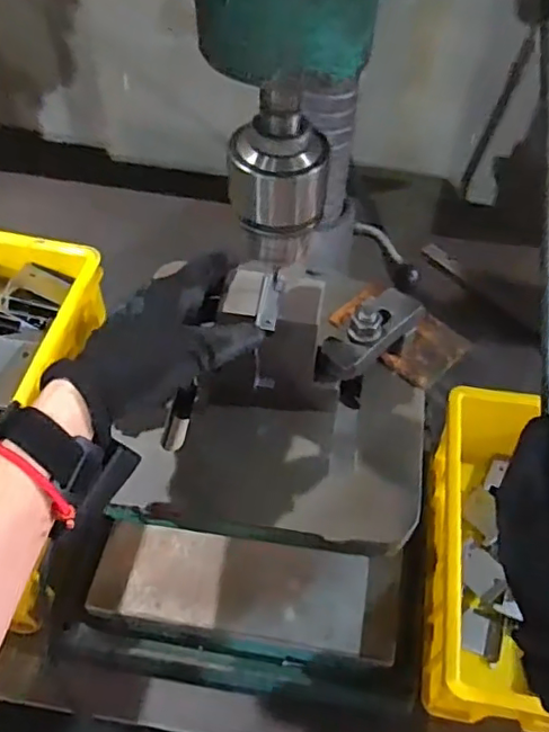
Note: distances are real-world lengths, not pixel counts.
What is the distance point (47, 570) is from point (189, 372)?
40.9cm

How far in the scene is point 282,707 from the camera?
61.5cm

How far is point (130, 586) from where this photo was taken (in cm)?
62.2

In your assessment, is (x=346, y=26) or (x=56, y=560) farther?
(x=56, y=560)

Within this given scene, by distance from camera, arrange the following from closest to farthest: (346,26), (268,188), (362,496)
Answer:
1. (346,26)
2. (268,188)
3. (362,496)

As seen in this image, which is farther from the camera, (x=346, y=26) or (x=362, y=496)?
(x=362, y=496)

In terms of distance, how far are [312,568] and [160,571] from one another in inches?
6.10

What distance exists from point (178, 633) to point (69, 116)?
1.163 metres

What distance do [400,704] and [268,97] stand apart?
0.552 meters

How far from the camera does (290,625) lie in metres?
0.598

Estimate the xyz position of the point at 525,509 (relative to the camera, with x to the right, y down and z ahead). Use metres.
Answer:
(0.125, 0.072, 0.303)

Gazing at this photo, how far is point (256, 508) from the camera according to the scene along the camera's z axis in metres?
0.457

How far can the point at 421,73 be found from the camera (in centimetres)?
123.1

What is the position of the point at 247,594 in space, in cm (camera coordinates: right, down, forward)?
(-2.7, 23.1, 62.1)

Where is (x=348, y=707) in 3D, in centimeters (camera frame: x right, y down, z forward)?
(7.3, 33.6, 59.2)

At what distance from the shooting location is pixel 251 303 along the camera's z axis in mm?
433

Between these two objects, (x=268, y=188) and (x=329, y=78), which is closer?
(x=329, y=78)

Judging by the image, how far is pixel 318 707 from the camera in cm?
60.5

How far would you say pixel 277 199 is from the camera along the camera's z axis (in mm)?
361

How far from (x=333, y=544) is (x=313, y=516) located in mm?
24

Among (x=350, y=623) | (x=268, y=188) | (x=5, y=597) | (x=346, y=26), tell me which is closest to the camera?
(x=346, y=26)

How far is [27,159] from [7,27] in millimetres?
294

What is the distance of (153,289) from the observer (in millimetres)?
386
